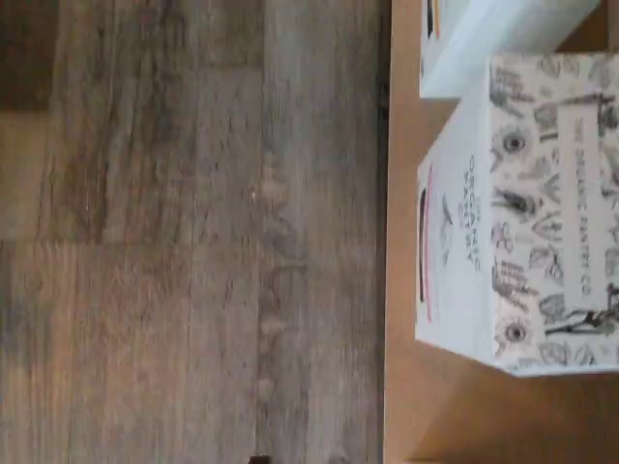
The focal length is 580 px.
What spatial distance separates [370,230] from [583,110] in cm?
26.1

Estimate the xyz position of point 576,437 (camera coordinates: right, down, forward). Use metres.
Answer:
(0.168, 0.126, 0.381)

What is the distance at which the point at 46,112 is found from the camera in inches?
18.84

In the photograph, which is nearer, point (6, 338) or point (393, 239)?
point (393, 239)

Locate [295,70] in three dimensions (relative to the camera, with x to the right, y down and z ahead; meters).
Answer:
(-0.019, -0.143, 0.486)

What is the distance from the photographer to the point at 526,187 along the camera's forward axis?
0.22m

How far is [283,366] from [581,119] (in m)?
0.31

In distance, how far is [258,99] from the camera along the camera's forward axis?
482 millimetres

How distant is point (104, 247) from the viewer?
1.527ft

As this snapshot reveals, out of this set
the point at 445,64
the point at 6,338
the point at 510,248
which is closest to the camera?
the point at 510,248

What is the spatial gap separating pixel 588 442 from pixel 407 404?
119mm

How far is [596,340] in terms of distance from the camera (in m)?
0.20

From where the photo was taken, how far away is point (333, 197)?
18.65 inches

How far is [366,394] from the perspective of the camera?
457 mm

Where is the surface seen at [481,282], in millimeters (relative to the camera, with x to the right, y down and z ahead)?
(64, 16, 228)

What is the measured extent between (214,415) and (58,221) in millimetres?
197

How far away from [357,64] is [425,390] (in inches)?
10.57

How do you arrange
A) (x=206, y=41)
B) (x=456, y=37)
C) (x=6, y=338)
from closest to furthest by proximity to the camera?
(x=456, y=37), (x=6, y=338), (x=206, y=41)

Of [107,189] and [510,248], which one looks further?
[107,189]

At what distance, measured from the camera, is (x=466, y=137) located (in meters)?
0.25

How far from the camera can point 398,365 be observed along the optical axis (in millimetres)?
389

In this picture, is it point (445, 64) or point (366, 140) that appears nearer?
point (445, 64)

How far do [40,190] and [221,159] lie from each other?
14.7cm
